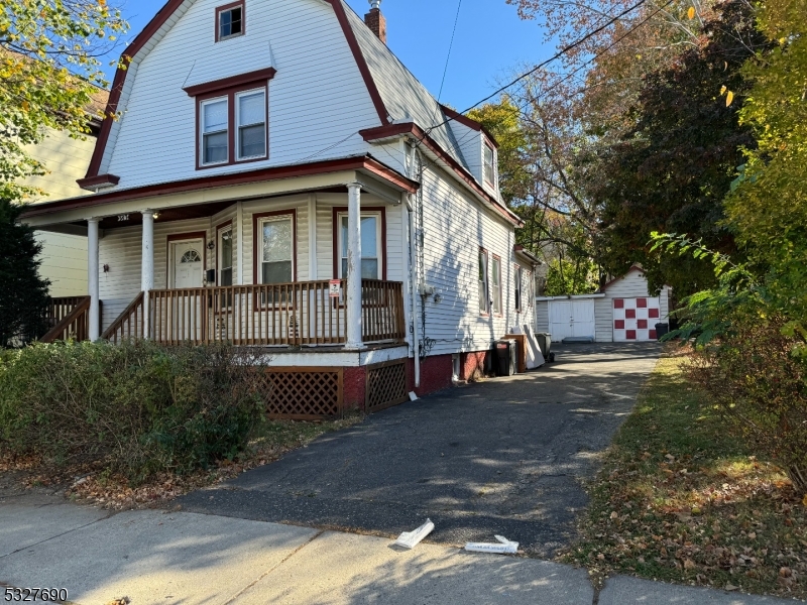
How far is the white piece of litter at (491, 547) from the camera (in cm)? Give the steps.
Edge pixels: (464, 544), (518, 547)
Physical size: about 37.5 cm
Size in pixels = sqrt((518 - 464)^2 + (547 - 544)^2) = 54 px
Focal length: about 570 px
Distance = focal length * physical size / size in pixels = 570 * 37.5 / 54 = 395.8 cm
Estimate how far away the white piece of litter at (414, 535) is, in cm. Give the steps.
Edge pixels: (399, 546), (430, 519)
Physical size: about 30.4 cm
Size in pixels = sqrt((430 - 399)^2 + (546 - 519)^2) = 41 px
Distance = focal length * physical size / size in pixels = 570 * 30.4 / 41 = 422.6 cm
